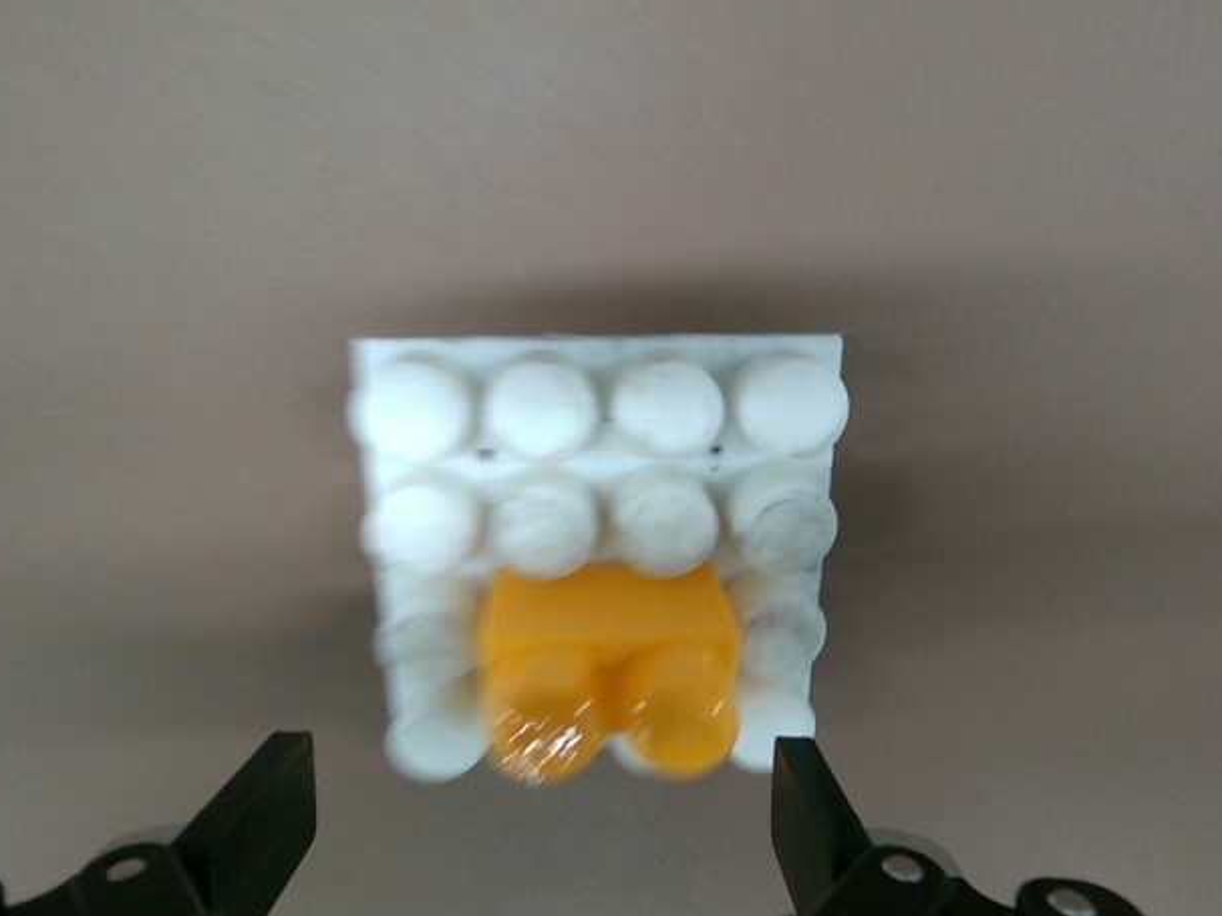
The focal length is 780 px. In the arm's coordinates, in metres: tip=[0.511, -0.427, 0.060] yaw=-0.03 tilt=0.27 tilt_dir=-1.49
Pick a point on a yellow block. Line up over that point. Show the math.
Yellow block: pixel (602, 641)
Spot straight below the gripper: (548, 705)
Error right in the picture ~ 0.014 m
Error up in the picture ~ 0.008 m
Picture right, in the arm's axes = (cos(yaw), sin(yaw)) = (cos(-0.03), sin(-0.03)) = (1.000, -0.030)
Picture up, in the arm's axes = (-sin(yaw), cos(yaw)) = (0.030, 1.000)
Move = error right * picture right + error up * picture up = 0.014 * (1.000, -0.030) + 0.008 * (0.030, 1.000) = (0.014, 0.008) m
Target = tip + move = (0.511, -0.427) + (0.014, 0.008) = (0.525, -0.419) m
Distance to move = sqrt(0.014**2 + 0.008**2) = 0.016 m
Lined up already (within 0.02 m)? 0.016 < 0.02, so yes
